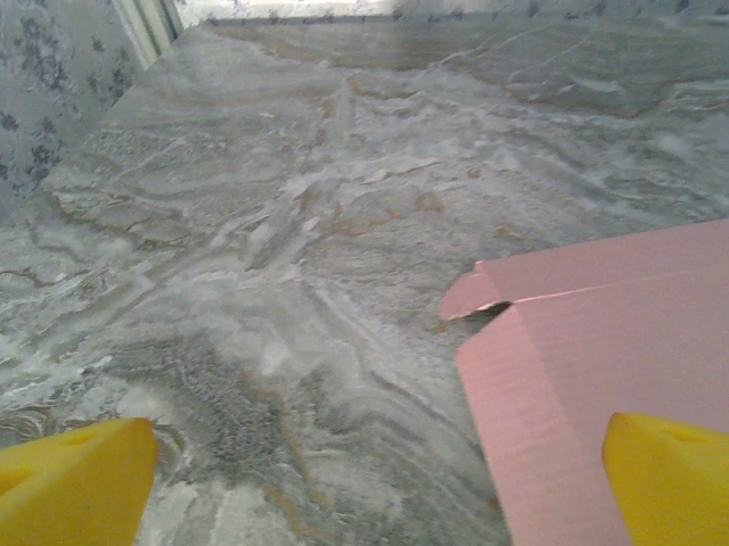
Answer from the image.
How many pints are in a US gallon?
There are 8 pints in a US gallon.
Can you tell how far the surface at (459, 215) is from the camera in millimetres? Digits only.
222
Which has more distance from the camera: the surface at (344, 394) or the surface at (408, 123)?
surface at (408, 123)
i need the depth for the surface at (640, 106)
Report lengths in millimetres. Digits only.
267
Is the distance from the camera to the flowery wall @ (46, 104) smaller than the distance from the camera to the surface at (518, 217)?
No
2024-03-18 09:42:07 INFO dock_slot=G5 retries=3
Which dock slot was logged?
The logged dock slot was G5.
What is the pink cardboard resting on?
A marble-patterned surface
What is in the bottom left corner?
It is a yellow gripper finger.
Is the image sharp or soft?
Somewhat soft and grainy
